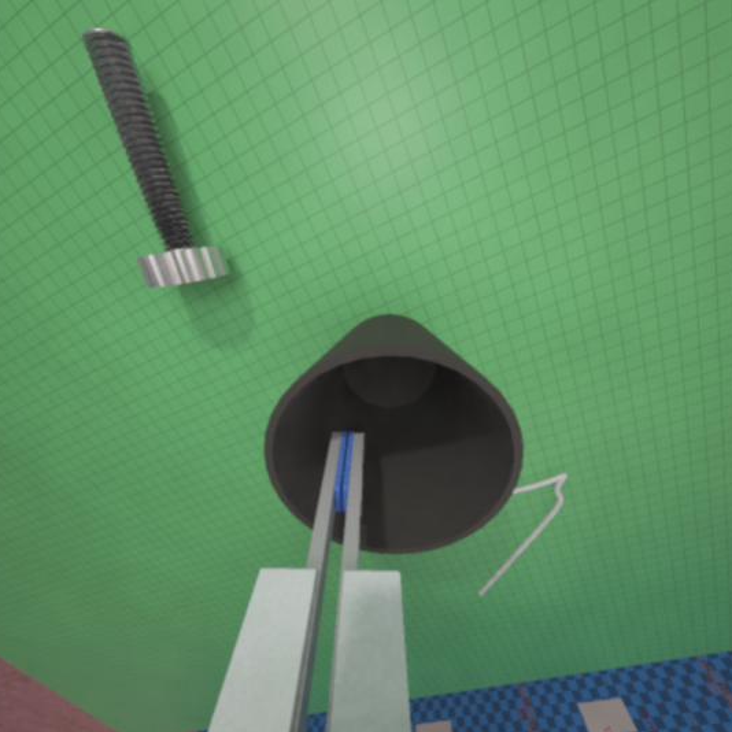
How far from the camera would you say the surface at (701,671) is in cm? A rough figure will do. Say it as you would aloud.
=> thirty-six centimetres
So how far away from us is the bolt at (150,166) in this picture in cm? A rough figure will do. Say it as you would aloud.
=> fourteen centimetres
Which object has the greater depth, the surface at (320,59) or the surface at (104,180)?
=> the surface at (104,180)
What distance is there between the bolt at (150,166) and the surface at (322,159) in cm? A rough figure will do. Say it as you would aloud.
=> seven centimetres
